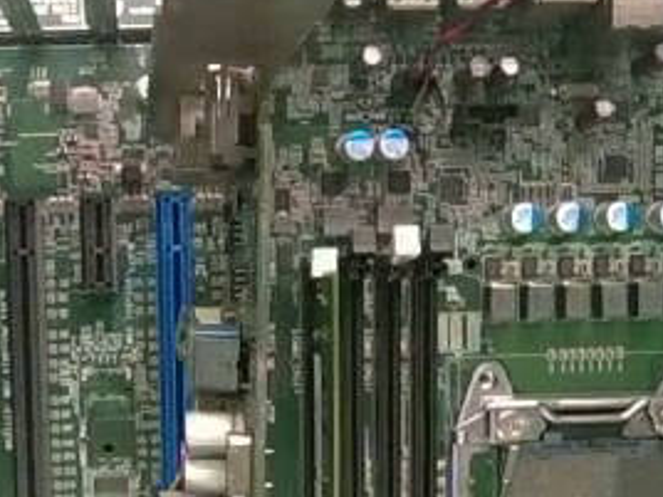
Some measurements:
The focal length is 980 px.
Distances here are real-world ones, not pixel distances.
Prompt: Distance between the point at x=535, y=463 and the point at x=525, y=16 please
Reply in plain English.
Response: Best guess: 0.121 m.

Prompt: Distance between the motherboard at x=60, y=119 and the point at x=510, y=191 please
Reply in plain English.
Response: Best guess: 0.126 m.

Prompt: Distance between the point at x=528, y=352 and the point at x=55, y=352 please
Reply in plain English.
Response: Best guess: 0.133 m.

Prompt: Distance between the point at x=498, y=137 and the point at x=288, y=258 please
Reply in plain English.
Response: Best guess: 0.067 m.

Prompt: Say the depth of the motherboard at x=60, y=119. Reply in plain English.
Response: I'd estimate 0.264 m.

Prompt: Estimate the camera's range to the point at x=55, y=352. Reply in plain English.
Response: 0.261 m or so.

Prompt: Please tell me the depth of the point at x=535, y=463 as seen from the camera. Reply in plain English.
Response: Its depth is about 0.284 m.

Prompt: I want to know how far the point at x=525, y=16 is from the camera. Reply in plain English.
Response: About 0.273 m.

